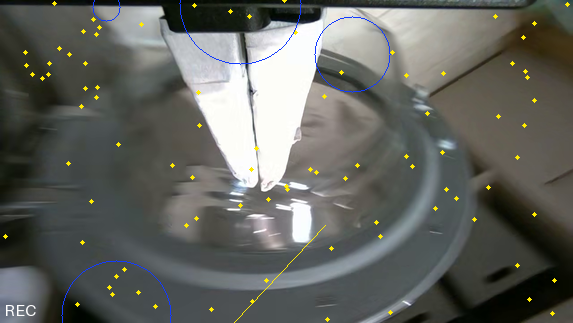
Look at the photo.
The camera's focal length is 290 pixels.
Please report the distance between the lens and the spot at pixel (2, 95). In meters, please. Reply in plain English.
That's 0.413 m.

